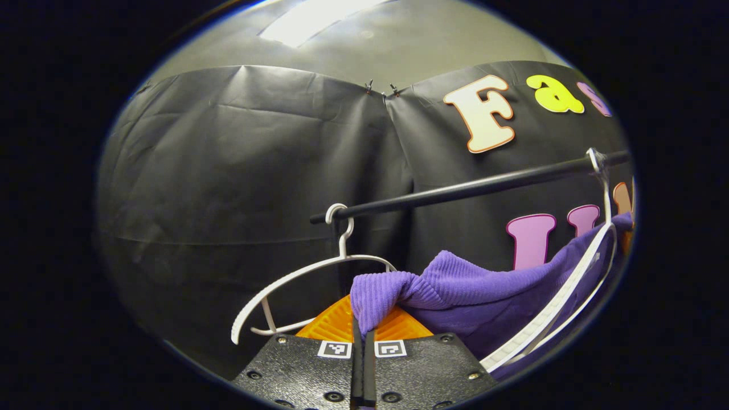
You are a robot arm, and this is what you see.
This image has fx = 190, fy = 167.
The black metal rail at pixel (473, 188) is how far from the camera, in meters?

0.150 m

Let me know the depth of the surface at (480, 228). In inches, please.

18.2 in

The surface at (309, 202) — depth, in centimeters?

38.2 cm

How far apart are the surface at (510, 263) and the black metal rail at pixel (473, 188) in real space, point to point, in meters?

0.450 m

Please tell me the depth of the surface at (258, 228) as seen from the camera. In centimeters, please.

30.2 cm

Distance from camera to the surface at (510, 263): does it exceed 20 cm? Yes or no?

Yes

